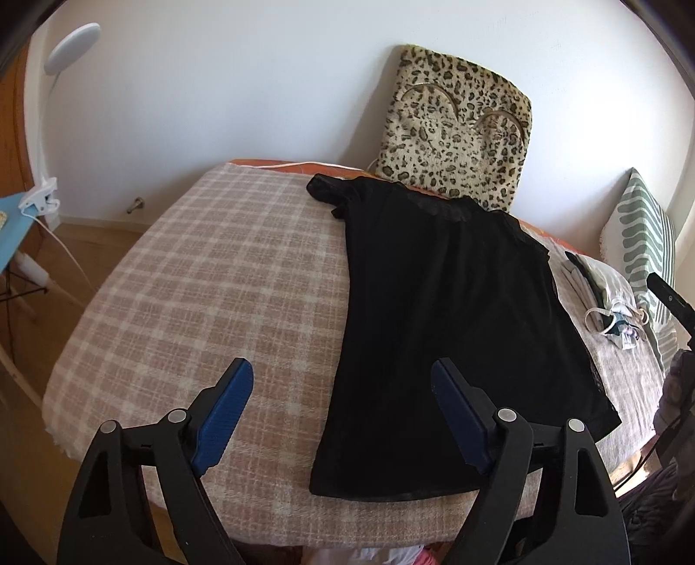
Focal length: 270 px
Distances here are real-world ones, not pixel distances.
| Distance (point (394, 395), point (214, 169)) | 22 inches |
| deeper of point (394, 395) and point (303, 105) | point (303, 105) |
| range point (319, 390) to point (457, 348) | 7 inches |
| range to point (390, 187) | 20 inches |
